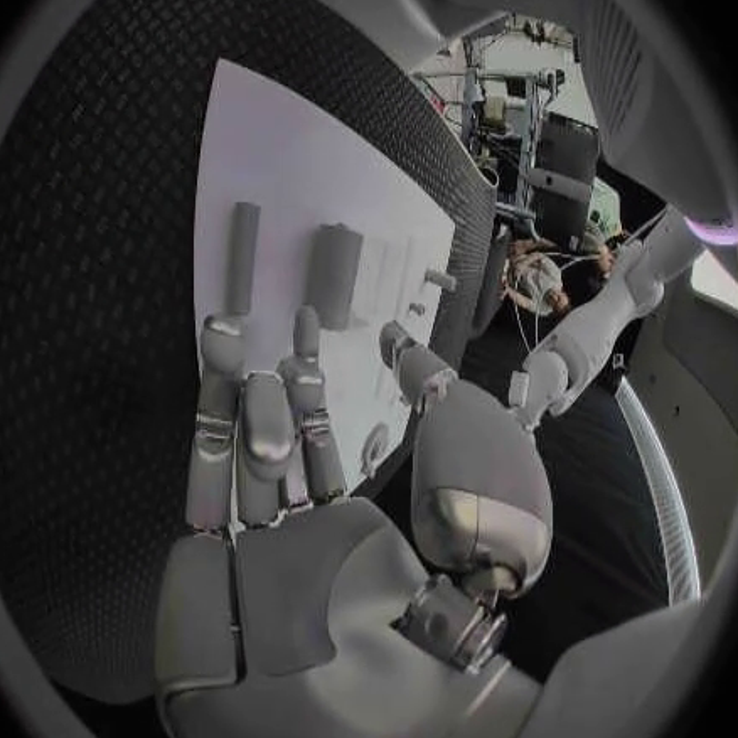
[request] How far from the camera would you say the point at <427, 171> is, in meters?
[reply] Approximately 0.242 m.
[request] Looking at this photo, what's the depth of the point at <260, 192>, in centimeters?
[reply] Close to 10.9 cm.
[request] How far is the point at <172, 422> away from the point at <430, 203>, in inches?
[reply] 13.0 in or so.
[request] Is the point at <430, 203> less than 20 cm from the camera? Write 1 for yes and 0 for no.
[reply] 0
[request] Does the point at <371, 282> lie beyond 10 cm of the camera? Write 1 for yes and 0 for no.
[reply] 1
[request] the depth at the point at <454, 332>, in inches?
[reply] Estimated at 22.7 in.
